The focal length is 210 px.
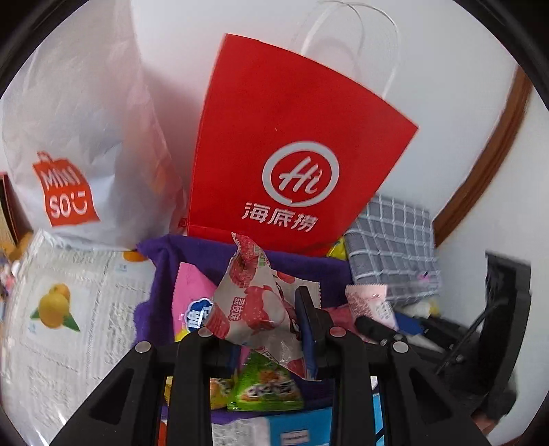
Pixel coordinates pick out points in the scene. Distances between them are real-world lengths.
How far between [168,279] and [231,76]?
8.62 inches

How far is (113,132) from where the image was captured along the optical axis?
0.121 meters

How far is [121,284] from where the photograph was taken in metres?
0.213

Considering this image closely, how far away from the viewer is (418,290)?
34.4 cm

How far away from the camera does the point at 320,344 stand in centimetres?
7.2

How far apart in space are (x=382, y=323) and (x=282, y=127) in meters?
0.196

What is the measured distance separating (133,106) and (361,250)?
0.362m

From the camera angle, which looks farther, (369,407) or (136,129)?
(136,129)

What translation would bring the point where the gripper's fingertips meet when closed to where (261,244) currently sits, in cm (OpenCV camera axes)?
(-1.2, -2.6, 16.9)

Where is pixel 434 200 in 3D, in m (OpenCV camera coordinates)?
(0.480, -0.109, 0.474)

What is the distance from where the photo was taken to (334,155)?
200 mm

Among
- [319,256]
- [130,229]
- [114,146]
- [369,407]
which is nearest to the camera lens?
[369,407]

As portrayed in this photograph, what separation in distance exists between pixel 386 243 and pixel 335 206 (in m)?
0.197

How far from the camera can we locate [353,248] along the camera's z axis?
0.327 metres

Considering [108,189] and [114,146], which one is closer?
[114,146]

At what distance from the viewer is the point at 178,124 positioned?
10.31 inches

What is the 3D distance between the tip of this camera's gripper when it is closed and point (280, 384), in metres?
0.108

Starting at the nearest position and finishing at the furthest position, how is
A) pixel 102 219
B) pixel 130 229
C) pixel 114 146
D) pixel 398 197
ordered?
1. pixel 114 146
2. pixel 102 219
3. pixel 130 229
4. pixel 398 197

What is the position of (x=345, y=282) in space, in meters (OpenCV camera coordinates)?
(0.123, 0.073, 0.326)

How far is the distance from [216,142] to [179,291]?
0.482 ft

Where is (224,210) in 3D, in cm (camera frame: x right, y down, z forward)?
(-5.5, -3.3, 24.6)

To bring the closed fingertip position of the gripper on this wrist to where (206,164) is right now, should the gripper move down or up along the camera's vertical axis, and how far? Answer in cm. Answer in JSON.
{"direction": "up", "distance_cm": 10.8}

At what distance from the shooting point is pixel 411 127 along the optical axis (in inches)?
6.93

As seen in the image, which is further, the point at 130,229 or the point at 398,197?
the point at 398,197

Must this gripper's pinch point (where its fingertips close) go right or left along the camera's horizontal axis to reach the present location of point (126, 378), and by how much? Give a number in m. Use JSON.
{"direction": "left", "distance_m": 0.049}

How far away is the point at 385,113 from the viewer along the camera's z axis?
0.538 feet

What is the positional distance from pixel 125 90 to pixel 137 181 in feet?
0.315
